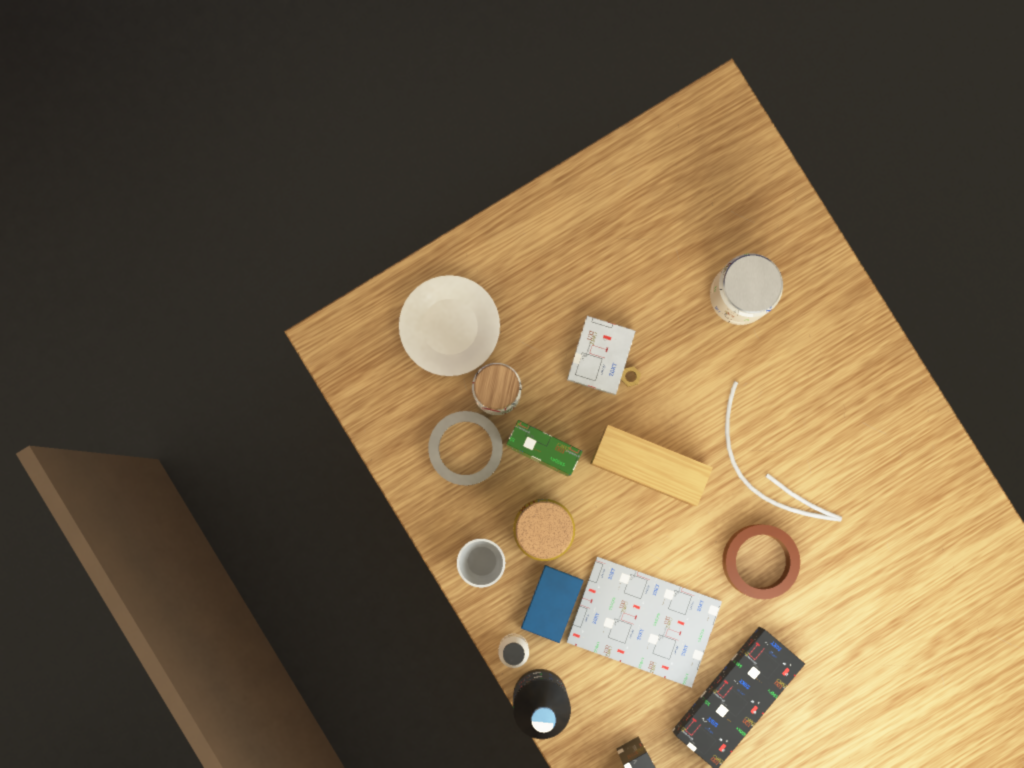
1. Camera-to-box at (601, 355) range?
9.1 feet.
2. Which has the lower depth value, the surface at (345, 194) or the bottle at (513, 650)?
The bottle at (513, 650).
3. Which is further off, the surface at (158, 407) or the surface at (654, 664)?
The surface at (158, 407).
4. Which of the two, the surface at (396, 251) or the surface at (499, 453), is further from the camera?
The surface at (396, 251).
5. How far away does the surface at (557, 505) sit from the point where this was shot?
8.7 feet.
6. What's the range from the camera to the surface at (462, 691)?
11.2 feet.
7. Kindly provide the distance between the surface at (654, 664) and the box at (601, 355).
1.4 feet.
